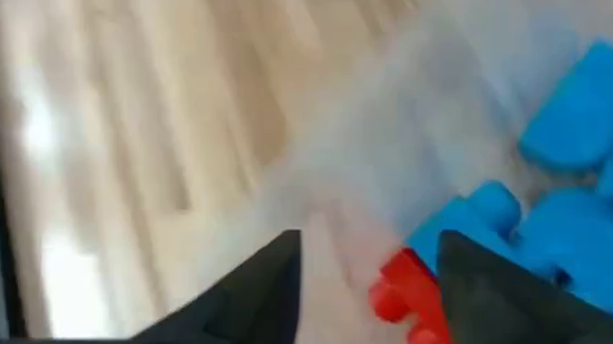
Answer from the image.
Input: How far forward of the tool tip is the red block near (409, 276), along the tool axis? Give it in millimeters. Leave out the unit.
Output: 91
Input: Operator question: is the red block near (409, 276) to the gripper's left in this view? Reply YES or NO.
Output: NO.
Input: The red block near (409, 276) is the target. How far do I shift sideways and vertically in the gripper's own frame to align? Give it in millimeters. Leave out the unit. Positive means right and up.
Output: (26, -65)
